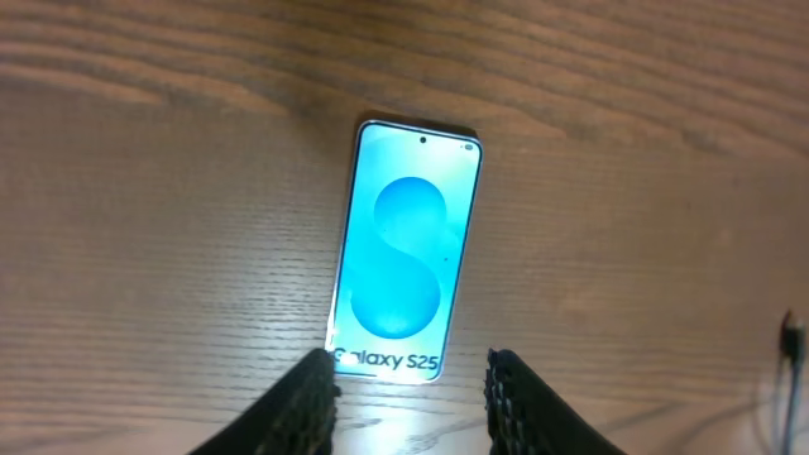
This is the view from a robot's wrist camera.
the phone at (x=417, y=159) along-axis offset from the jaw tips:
14.4 centimeters
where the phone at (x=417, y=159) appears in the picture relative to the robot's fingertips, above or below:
above
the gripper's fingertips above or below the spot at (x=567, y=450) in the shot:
above
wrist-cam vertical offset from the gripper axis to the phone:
0.8 centimeters up
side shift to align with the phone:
0.6 centimeters right
